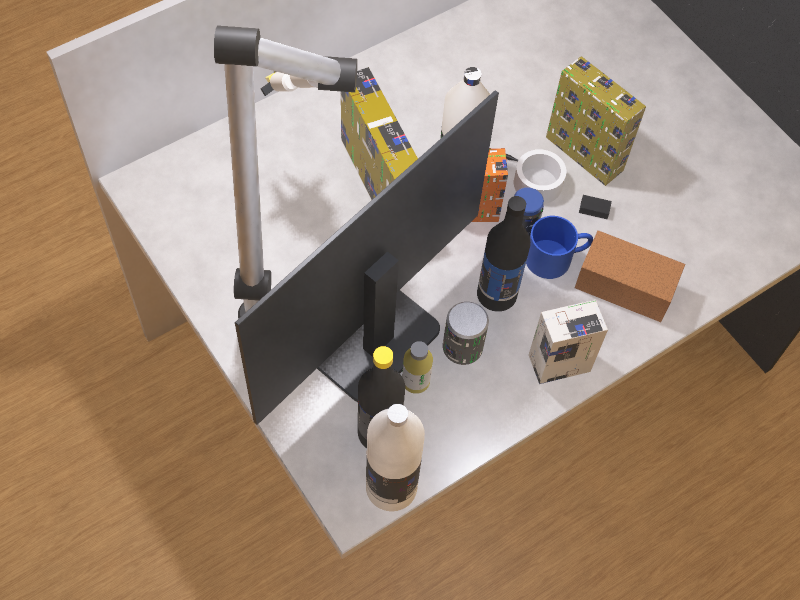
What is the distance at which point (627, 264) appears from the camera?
208.7 cm

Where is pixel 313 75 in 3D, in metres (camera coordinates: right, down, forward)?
(-0.131, -0.341, 1.731)

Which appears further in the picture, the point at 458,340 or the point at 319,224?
the point at 319,224

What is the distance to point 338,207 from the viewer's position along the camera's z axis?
87.39 inches

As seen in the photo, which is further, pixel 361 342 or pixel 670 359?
pixel 670 359

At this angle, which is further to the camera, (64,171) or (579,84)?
(64,171)

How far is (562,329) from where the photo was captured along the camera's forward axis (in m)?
1.92

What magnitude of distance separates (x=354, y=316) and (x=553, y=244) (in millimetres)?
478

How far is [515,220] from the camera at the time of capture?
1893 millimetres

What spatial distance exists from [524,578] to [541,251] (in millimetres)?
867

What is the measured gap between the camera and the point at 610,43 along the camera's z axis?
8.040ft

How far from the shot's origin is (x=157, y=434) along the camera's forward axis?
2.71 metres

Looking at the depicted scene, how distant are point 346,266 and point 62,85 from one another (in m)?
0.64

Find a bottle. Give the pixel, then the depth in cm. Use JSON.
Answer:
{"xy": [378, 390], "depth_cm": 179.0}

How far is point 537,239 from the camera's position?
218.4 centimetres

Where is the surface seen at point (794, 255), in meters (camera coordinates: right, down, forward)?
(0.761, -0.086, 2.203)

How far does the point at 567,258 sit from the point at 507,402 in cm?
29.5

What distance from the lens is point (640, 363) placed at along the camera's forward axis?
6.815 ft
